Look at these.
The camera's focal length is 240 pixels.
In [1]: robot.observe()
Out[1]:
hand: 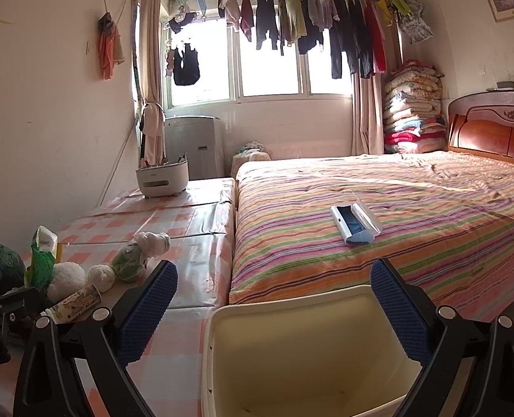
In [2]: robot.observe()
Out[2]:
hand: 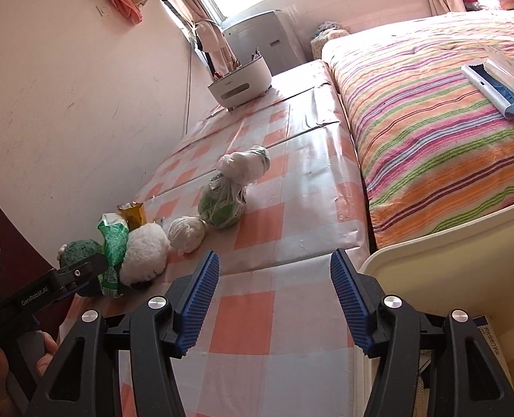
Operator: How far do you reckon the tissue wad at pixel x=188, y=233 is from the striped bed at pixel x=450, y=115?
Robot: 13.7 inches.
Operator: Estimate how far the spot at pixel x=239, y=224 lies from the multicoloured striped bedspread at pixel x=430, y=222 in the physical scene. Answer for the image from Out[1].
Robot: 18.4 inches.
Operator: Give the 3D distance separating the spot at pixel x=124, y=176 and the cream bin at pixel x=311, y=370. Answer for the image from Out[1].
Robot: 61.0 inches.
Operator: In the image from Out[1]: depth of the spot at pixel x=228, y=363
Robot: 9.8 inches.
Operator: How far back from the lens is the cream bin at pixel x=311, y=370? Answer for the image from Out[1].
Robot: 10.9 inches.
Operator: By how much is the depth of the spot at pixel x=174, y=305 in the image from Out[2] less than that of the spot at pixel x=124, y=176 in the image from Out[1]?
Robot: 52.8 inches.
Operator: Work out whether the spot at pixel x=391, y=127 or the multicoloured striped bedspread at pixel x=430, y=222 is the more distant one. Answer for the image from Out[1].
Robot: The spot at pixel x=391, y=127.
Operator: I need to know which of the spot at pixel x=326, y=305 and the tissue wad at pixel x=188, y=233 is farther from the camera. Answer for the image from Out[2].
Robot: The tissue wad at pixel x=188, y=233.
